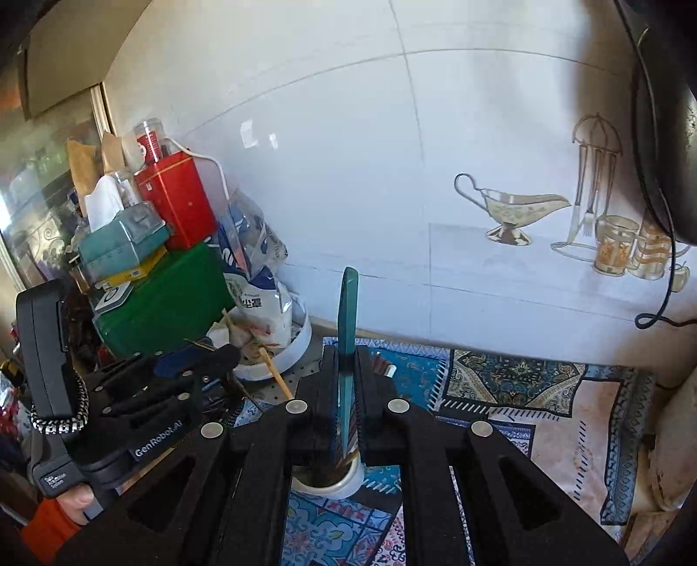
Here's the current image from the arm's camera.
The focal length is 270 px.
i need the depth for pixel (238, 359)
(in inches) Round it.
7 in
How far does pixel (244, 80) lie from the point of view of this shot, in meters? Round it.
0.28 m
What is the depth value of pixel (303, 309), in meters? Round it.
0.47 m
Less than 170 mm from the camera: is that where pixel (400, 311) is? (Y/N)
N
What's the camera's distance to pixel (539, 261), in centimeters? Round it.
25 cm
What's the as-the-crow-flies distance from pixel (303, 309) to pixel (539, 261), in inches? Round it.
15 in
